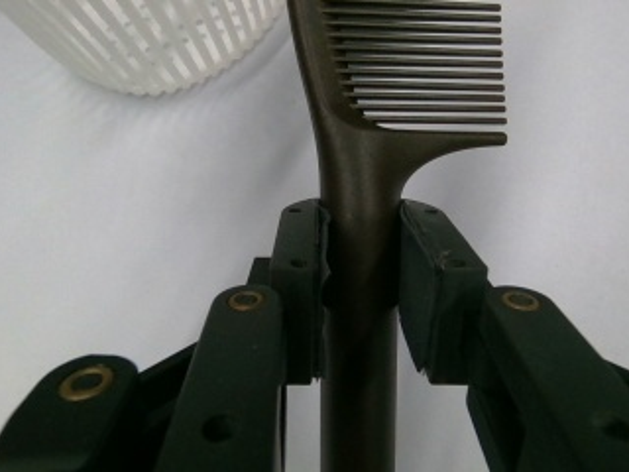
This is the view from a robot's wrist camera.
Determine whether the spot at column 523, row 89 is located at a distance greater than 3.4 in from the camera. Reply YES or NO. YES
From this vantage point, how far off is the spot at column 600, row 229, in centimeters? ~15.2 cm
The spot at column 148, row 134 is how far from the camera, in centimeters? ~18.3 cm
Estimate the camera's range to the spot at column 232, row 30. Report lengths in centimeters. ~17.0 cm
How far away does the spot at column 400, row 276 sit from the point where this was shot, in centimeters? ~9.9 cm
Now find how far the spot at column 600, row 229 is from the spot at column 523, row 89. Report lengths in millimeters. ~64 mm
